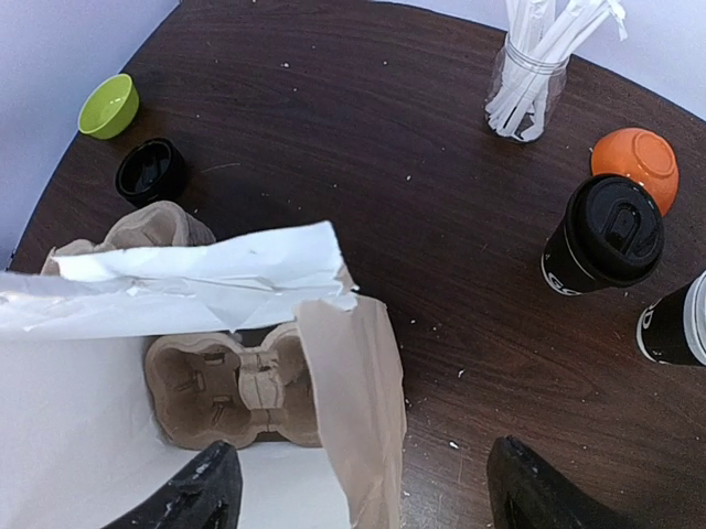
**Would the cup survive a crop that discards the right half of the image?**
No

**If you covered the half of the photo that doesn't show the part of the glossy orange bowl seen at (x=638, y=154), which half would stay visible, right or left?**
Right

**If you faced the camera, which of your ears, left or right, would be nearer to the cup?**
Left

